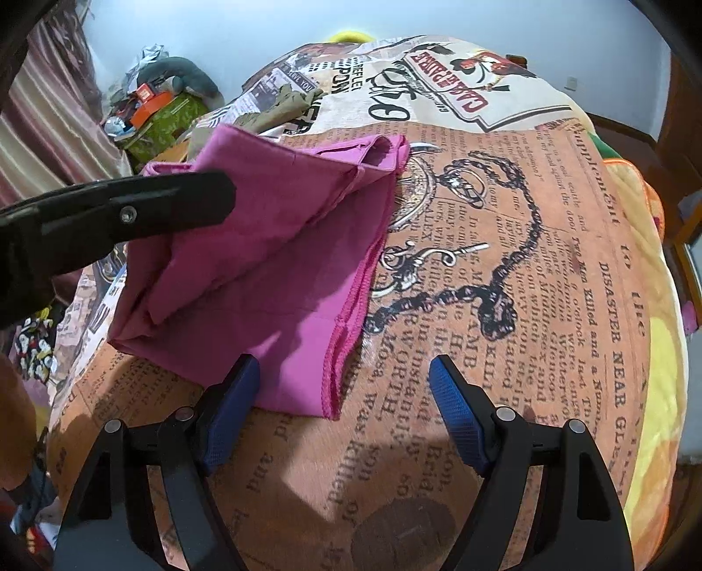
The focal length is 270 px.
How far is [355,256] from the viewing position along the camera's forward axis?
6.07 inches

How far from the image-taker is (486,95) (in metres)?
0.264

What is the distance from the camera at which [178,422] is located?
65 millimetres

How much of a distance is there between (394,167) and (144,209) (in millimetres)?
197

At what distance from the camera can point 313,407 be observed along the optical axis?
10.7 cm

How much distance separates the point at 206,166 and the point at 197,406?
82mm

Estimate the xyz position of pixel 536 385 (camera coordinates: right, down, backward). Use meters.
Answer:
(0.100, 0.049, -0.108)

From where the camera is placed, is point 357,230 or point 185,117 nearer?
point 357,230

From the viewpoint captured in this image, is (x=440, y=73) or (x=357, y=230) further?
(x=440, y=73)

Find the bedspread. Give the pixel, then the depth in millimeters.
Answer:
(571,246), 151 millimeters

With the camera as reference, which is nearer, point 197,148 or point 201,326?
point 201,326

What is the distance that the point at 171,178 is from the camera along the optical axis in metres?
0.063

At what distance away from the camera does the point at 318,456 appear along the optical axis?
0.096 m

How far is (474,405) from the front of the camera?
75 mm

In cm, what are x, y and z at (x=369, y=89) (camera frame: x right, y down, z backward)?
(4.5, -34.4, -36.9)

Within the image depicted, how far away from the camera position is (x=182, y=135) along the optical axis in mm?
879

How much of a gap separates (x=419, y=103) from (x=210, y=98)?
5.563 ft

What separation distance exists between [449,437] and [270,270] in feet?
0.412
